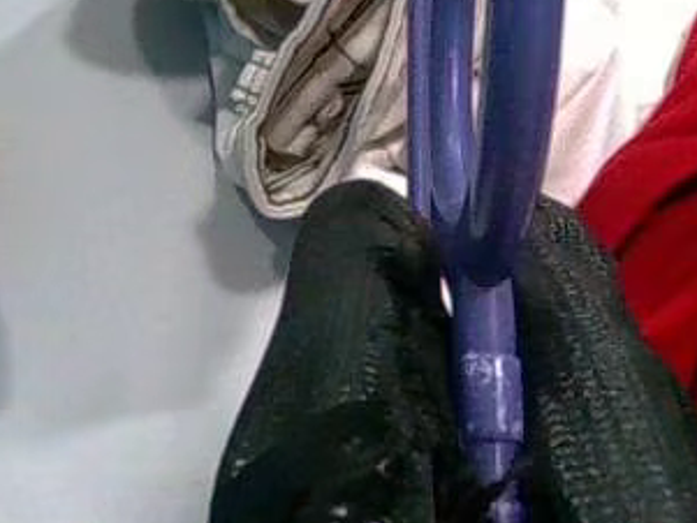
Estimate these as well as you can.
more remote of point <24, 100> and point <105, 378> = point <24, 100>
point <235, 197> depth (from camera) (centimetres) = 30.1
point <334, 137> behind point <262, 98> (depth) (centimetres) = 3.3
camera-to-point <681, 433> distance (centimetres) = 6.4
